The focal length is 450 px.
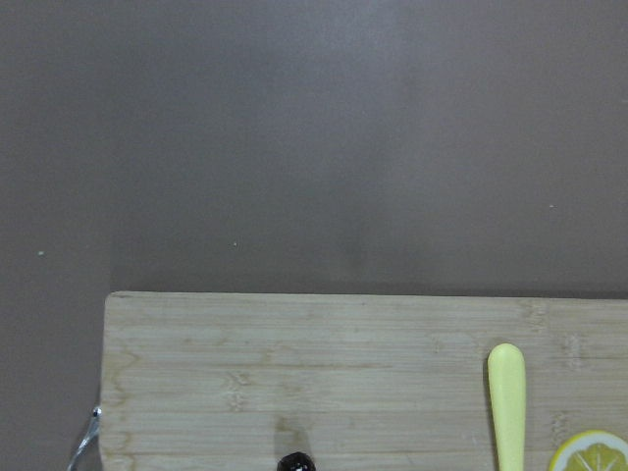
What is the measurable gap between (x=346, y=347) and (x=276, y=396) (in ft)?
0.16

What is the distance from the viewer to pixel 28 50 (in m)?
0.27

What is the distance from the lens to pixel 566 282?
0.29 metres

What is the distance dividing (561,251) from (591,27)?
0.497ft

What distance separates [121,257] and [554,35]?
1.011 ft

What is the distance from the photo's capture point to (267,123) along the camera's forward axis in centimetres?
27.6

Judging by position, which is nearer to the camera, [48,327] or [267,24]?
[48,327]

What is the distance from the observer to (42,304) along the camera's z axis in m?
0.26

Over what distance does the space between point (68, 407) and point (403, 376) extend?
0.627 ft

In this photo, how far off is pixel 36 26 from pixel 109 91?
0.189 feet

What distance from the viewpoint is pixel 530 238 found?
0.29 meters

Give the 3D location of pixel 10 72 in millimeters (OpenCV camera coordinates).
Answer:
(-178, -95, 264)

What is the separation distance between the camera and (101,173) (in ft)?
0.87

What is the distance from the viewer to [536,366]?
26.8cm

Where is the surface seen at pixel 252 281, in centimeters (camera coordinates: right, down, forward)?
(-3.7, 2.8, 26.9)

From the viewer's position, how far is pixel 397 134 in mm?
283

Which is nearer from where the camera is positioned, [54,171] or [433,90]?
[54,171]

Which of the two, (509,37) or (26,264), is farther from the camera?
(509,37)

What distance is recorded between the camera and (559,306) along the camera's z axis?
0.27 metres

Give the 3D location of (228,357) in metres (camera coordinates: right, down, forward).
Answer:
(-0.049, 0.069, 0.254)

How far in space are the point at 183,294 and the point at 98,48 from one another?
15.6 cm
